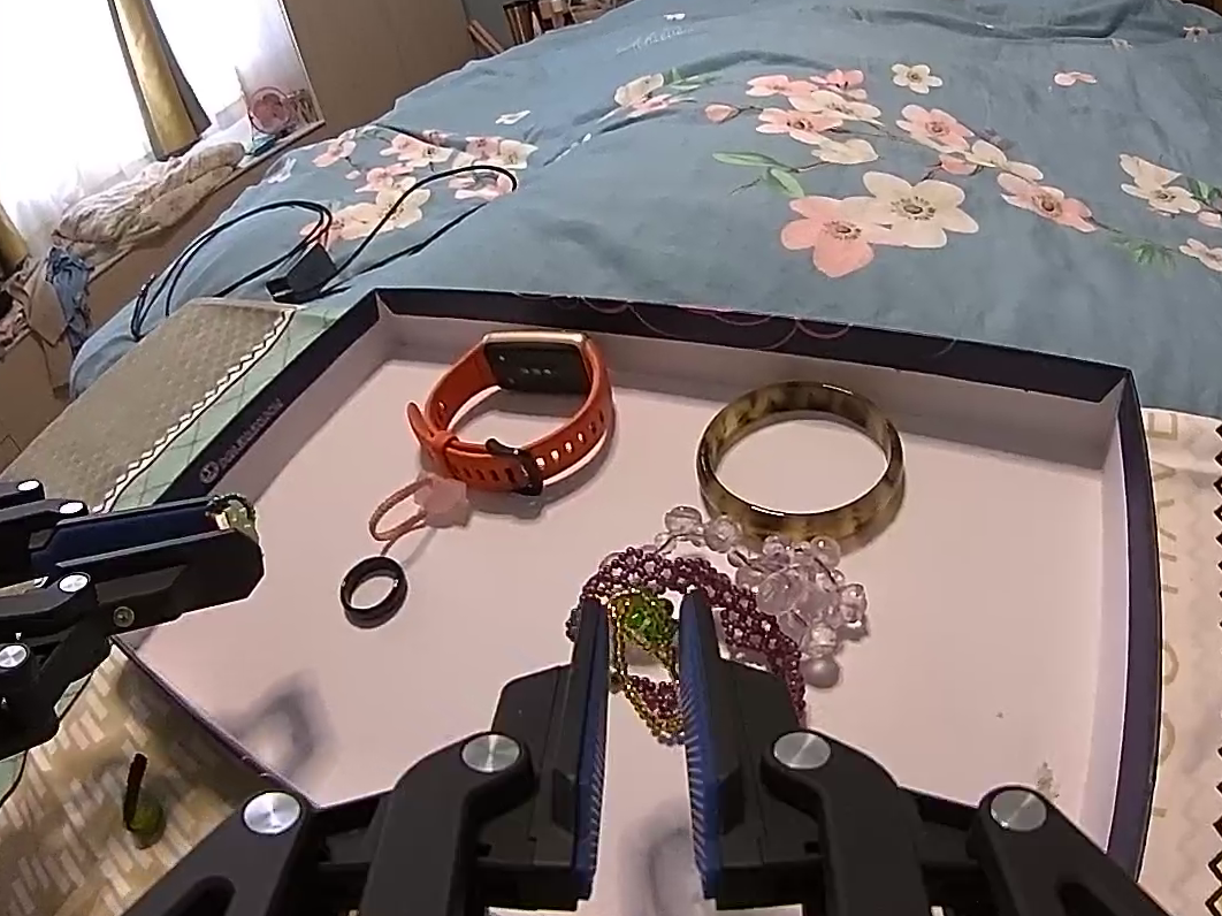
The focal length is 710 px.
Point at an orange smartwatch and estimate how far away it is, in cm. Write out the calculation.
Pixel: (541, 363)
Edges: (448, 475), (594, 345)
Size in pixels = √((594 - 448)² + (475 - 345)²) = 195 px
True size ≈ 6.6 cm
Distance = focal length · true size / size in pixels = 710 · 6.6 / 195 = 24.0 cm
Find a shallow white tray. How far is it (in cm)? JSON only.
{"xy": [1014, 575], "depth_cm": 16.8}
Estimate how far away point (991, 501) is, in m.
0.188
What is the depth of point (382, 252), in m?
0.676
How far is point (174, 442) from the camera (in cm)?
30.0
